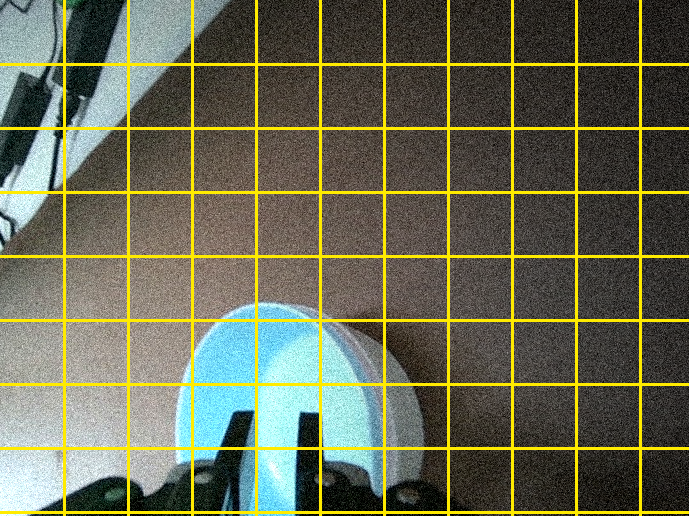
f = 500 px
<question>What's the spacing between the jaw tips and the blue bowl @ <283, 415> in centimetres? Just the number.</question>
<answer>10.2</answer>
